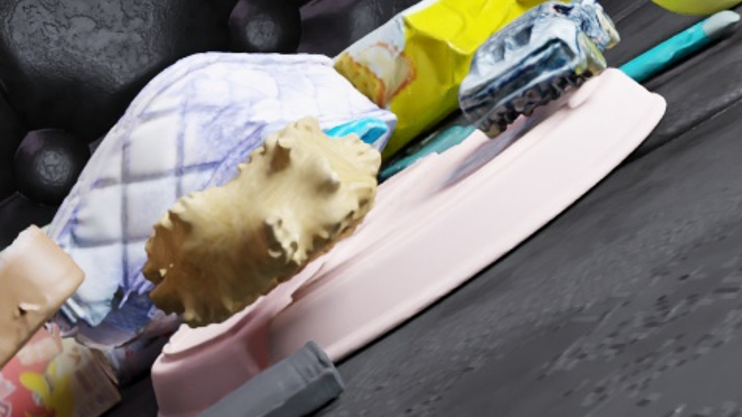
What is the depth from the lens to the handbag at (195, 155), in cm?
68.0
